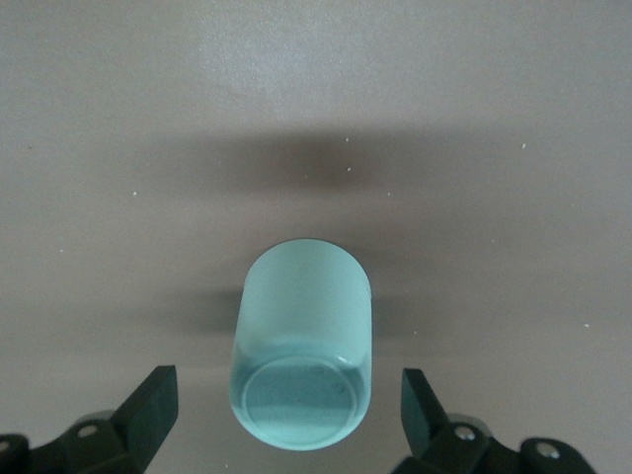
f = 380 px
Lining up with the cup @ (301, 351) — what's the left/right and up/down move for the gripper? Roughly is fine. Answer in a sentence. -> Go 0 cm right and 2 cm up.
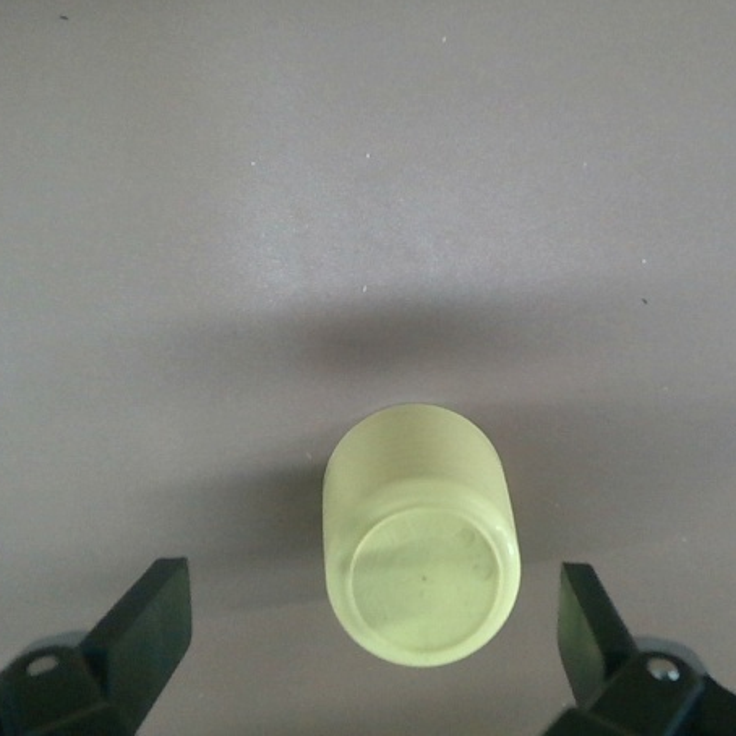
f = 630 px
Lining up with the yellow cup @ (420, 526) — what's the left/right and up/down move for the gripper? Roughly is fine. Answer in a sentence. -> Go 1 cm right and 1 cm up.
